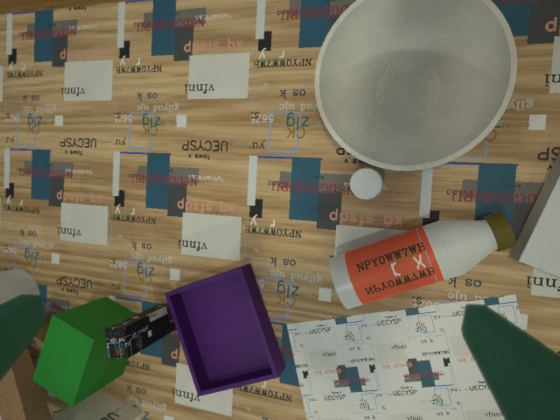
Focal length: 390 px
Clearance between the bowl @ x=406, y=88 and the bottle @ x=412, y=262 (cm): 4.9
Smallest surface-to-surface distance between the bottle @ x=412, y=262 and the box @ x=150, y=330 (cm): 18.6
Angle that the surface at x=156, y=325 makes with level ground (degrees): 90
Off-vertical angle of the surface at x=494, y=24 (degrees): 23
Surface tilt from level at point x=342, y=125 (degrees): 55
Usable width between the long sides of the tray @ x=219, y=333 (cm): 8.4
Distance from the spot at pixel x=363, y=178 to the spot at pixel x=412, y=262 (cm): 8.2
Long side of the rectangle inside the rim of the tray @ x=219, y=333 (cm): 10.3
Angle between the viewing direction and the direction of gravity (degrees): 17
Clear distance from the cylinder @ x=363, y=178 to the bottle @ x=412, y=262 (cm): 3.8
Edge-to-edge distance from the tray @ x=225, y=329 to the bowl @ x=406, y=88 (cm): 15.3
